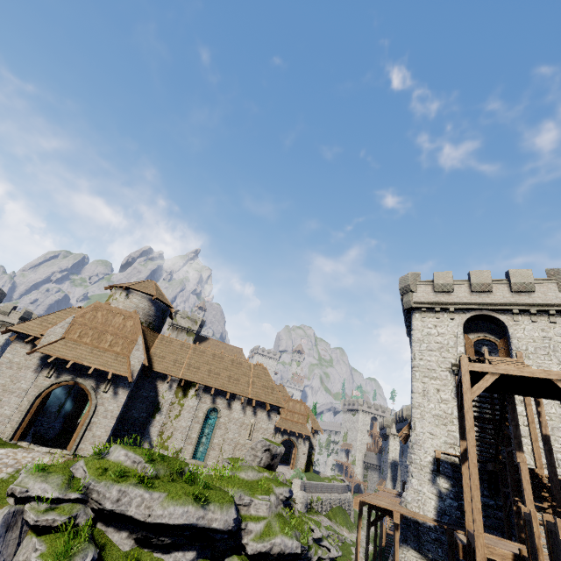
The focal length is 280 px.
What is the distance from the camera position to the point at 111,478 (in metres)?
12.6

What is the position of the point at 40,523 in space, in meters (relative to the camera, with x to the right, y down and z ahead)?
(-9.21, 9.35, 10.78)

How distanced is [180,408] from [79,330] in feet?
30.8

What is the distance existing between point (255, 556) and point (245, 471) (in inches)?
165

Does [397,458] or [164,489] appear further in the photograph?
[397,458]

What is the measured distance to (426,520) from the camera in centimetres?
1470

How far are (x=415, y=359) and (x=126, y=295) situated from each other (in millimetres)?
24543

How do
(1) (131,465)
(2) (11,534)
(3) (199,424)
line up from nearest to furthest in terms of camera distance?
(2) (11,534)
(1) (131,465)
(3) (199,424)

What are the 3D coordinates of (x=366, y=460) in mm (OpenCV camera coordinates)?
(23528, 49087, 76438)

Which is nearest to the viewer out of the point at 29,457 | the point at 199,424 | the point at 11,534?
the point at 11,534

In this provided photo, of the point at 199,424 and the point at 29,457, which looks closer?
the point at 29,457

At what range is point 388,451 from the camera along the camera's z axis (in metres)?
57.7

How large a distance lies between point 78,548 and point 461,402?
16810mm

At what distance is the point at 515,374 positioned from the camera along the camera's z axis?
1080 cm

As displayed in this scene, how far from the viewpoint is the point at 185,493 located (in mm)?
13508

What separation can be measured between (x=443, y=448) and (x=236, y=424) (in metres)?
15.1

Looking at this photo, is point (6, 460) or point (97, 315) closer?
point (6, 460)

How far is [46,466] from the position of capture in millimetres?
12477

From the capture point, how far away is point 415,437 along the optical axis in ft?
62.8

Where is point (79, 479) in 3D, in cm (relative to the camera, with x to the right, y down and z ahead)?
(-914, 902, 1275)

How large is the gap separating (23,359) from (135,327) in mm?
8051

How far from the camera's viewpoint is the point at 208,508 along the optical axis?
13.5 m

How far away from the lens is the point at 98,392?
18453 mm
